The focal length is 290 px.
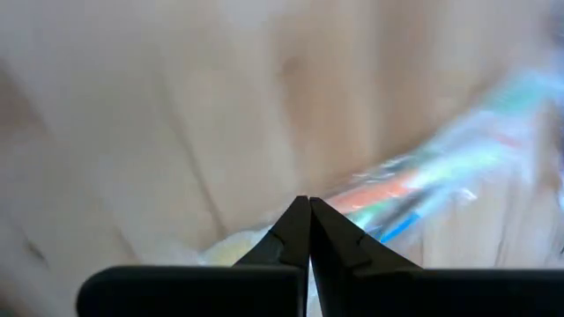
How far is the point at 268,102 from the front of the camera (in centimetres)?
12.5

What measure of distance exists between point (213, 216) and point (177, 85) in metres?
0.065

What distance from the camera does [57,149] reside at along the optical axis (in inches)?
4.23

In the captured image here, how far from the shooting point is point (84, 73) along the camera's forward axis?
0.328ft

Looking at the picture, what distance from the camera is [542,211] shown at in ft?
0.774

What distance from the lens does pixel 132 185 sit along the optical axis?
0.401 ft

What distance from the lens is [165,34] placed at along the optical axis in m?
0.102

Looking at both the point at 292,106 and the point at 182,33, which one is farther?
the point at 292,106

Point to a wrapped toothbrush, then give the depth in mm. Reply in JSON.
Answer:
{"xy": [370, 202], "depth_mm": 170}

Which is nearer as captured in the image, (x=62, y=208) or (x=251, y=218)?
(x=62, y=208)

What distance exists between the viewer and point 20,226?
0.380 feet

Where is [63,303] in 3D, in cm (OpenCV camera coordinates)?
(-10.6, 7.0, 13.7)

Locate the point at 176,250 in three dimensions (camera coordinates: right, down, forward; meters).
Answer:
(-0.053, 0.046, 0.144)

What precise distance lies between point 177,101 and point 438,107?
133 mm

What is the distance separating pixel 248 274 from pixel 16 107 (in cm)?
11.3

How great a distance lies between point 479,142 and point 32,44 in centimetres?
22.3

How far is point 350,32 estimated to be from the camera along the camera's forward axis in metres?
0.122

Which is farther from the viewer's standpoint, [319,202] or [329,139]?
[329,139]
